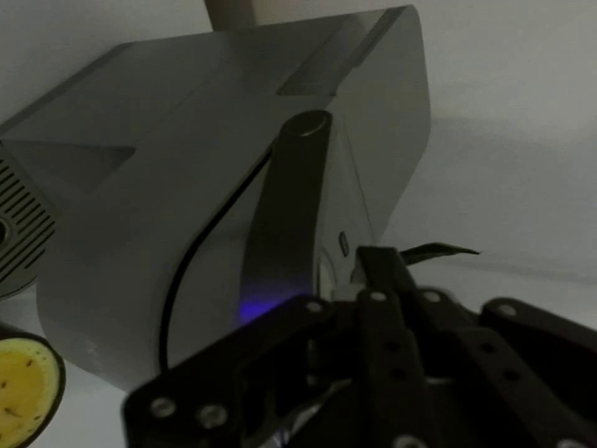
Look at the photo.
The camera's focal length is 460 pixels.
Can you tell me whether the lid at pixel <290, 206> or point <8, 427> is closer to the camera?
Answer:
the lid at pixel <290, 206>
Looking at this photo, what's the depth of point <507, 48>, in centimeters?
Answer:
59.5 cm
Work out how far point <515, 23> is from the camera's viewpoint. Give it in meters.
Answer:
0.575 m
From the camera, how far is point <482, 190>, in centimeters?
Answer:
72.3 cm
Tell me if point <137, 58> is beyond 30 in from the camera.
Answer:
no
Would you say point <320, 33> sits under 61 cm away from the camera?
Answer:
yes
